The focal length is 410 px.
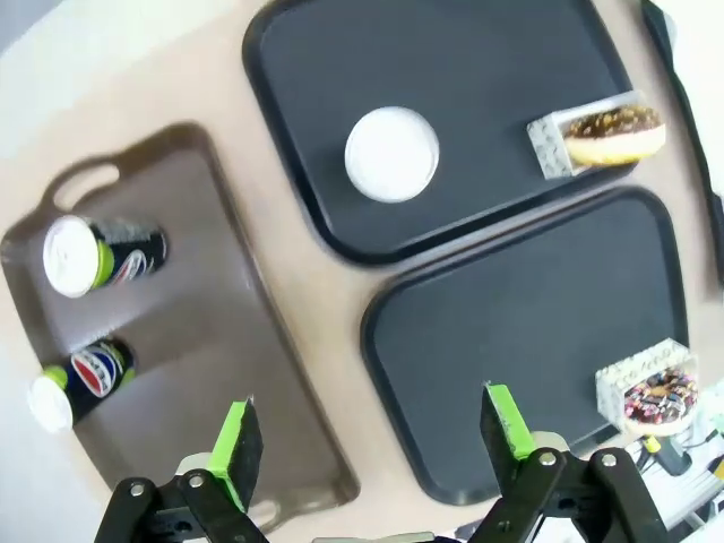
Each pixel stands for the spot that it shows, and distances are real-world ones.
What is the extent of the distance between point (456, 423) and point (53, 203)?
449 mm

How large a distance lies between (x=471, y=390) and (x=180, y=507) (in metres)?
0.320

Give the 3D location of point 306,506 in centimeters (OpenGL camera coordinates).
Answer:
(-5.7, -23.5, -37.2)

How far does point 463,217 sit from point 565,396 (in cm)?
21.3

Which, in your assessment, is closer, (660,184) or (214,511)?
(214,511)

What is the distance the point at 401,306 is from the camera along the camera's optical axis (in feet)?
1.149

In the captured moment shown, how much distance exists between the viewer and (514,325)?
357 mm

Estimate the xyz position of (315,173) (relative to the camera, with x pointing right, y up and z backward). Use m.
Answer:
(-0.038, 0.085, -0.331)

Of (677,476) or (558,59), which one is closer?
(558,59)

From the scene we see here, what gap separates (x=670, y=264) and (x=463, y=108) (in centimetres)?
27.5

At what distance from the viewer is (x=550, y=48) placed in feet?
1.023

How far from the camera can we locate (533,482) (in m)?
0.083

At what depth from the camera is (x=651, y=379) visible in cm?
32.4

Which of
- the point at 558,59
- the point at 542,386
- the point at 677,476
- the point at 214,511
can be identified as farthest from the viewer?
the point at 677,476

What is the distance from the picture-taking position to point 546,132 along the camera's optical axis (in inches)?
11.66

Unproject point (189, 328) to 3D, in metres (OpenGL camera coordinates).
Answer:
(-0.157, -0.047, -0.350)

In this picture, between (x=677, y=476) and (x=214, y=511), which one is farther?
(x=677, y=476)

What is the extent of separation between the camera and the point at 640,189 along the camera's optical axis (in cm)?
33.3

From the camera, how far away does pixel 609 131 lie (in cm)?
24.6

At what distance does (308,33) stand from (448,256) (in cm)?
22.9

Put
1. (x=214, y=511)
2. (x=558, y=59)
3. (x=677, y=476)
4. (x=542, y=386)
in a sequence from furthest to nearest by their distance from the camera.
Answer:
(x=677, y=476)
(x=542, y=386)
(x=558, y=59)
(x=214, y=511)

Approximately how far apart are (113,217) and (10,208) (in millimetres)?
158

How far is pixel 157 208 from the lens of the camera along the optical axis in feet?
1.091
